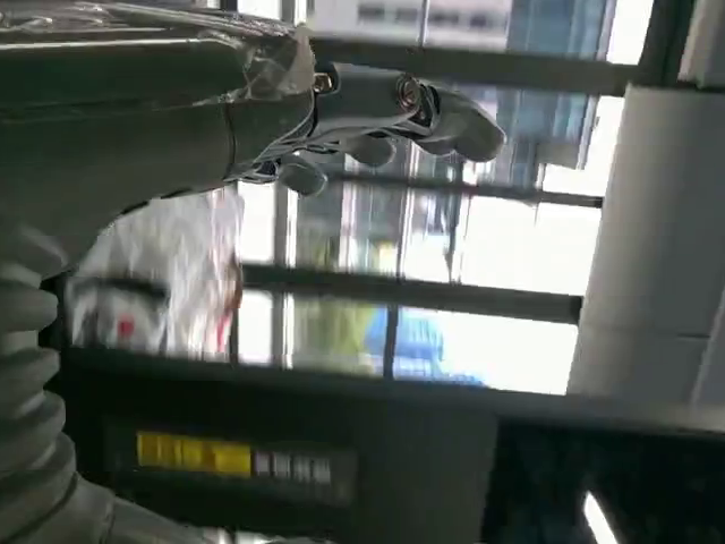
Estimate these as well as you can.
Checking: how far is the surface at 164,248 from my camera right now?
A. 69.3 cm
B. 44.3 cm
B. 44.3 cm
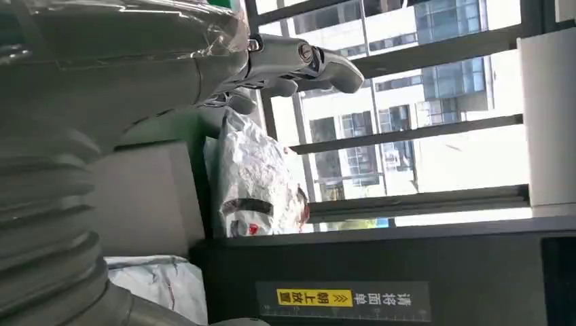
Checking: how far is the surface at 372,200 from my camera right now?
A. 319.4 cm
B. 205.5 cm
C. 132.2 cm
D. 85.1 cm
C. 132.2 cm
